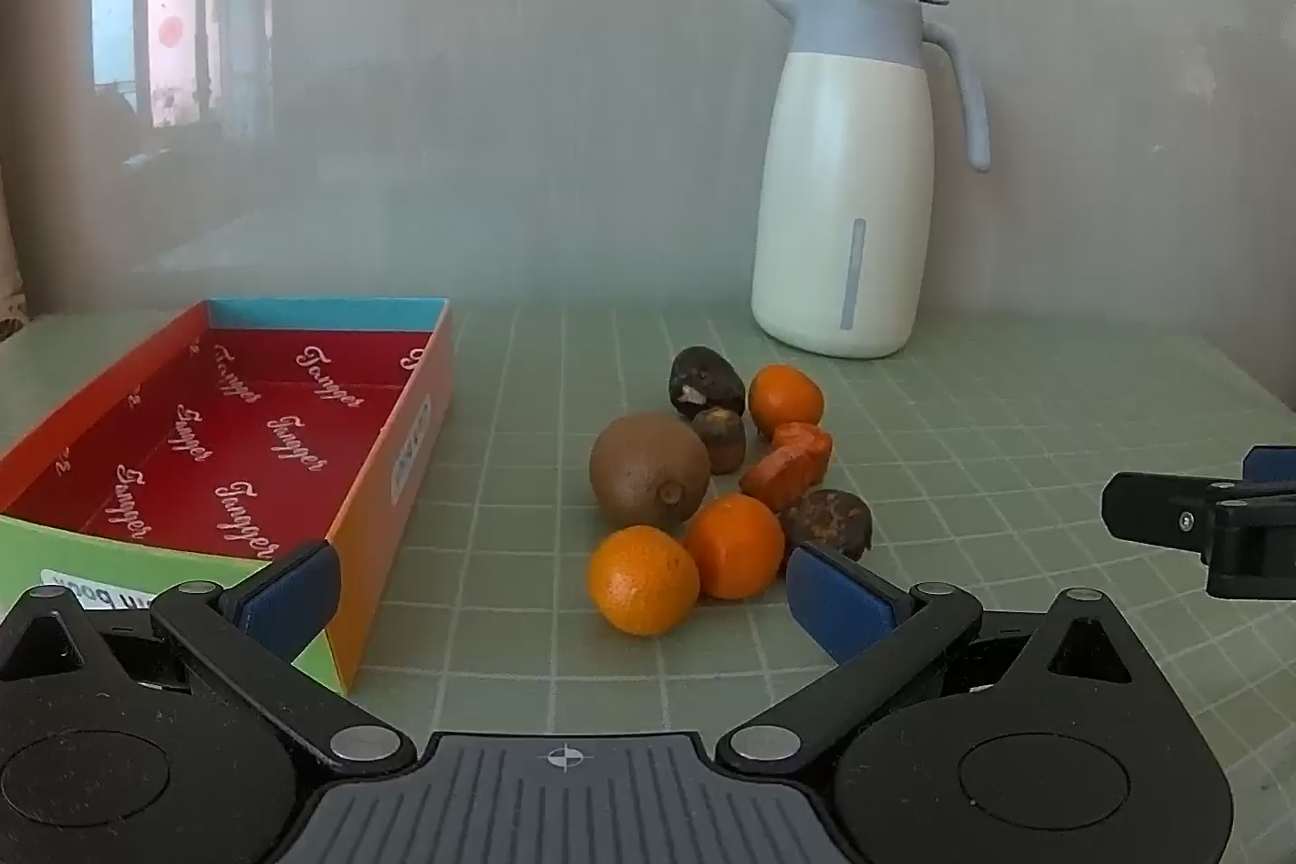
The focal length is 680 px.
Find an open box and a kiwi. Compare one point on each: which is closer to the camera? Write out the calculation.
Open box: pixel (376, 481), depth ≈ 25.0 cm
Kiwi: pixel (648, 469), depth ≈ 28.2 cm
Depths: 25.0 < 28.2
Closer: open box
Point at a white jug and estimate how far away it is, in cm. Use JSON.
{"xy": [844, 189], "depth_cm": 42.7}
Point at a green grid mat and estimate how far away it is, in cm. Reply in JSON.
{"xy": [977, 481], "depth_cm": 32.9}
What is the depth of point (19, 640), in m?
0.06
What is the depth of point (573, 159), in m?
0.56
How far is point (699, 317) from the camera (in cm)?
55.0
